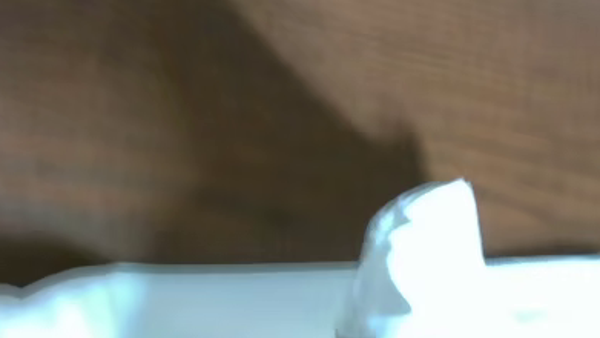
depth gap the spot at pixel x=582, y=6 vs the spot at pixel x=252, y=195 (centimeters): 8.3
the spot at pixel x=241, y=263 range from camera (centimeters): 22.9
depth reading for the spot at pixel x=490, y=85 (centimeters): 28.5
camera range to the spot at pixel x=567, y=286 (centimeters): 30.0
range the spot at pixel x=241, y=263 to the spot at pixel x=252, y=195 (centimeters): 3.1
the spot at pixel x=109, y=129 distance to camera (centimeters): 21.3
